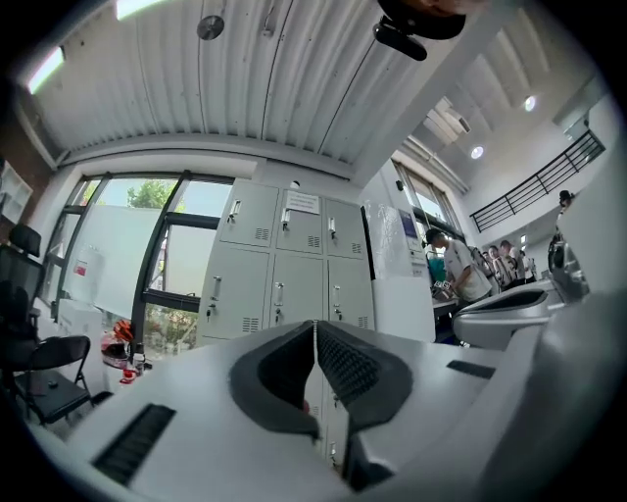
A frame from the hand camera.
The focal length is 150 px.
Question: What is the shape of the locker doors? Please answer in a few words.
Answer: Upright rectangles

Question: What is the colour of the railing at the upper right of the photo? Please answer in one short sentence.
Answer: The railing is black.

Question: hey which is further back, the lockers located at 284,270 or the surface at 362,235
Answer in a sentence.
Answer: The surface at 362,235 is the farther one.

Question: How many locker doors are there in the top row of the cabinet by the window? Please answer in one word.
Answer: Three

